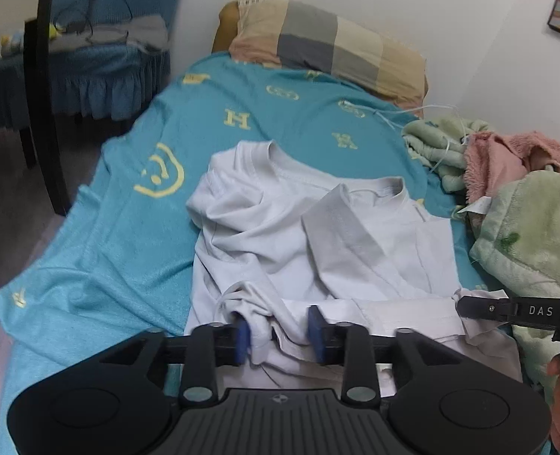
Q1. distance camera point (161, 168)
Measure in millimeters. A rough figure will do.
A1. 274mm.

Q2. Camera-to-point (420, 76) range? Measure in millimeters. A rough figure will do.
A2. 828mm.

Q3. What's the range from the camera to point (209, 380)? Measure in millimeters. A rough figure will do.
A3. 63mm.

